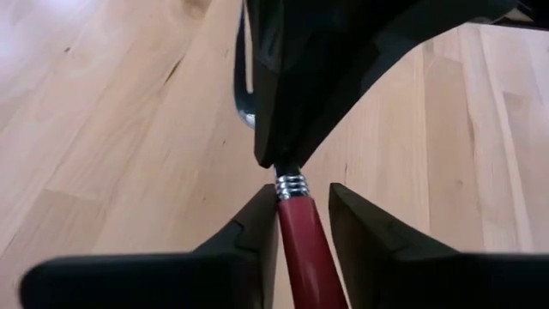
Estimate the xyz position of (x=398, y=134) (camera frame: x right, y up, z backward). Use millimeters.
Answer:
(117, 19, -257)

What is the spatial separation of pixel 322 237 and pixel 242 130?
0.16 meters

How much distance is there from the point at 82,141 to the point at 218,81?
11.6cm

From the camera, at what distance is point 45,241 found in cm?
17.3

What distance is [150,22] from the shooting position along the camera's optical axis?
26.3 centimetres

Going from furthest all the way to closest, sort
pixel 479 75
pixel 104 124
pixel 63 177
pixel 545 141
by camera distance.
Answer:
pixel 479 75 → pixel 545 141 → pixel 104 124 → pixel 63 177

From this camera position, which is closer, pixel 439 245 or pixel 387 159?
pixel 439 245

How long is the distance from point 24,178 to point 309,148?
0.20 metres

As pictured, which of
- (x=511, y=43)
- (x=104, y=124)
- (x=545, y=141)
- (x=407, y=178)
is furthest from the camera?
(x=511, y=43)

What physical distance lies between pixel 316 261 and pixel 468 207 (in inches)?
8.71

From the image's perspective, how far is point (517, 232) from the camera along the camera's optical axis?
0.23 meters

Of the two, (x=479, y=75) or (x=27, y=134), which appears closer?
(x=27, y=134)

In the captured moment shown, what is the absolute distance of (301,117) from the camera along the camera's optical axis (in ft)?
0.29

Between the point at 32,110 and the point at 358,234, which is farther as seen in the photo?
the point at 32,110

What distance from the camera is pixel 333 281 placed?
7.8 cm

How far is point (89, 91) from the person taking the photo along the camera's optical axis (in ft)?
0.73

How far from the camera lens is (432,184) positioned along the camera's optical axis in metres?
0.24

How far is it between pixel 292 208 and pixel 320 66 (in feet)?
0.14

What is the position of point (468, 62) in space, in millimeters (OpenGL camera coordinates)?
(229, 108, -320)

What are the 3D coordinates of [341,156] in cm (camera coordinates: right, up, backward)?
(5.9, -0.1, -23.6)

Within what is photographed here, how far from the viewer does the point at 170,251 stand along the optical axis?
183mm

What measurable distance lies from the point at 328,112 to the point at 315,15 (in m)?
0.03

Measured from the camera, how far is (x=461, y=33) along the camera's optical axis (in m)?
0.34
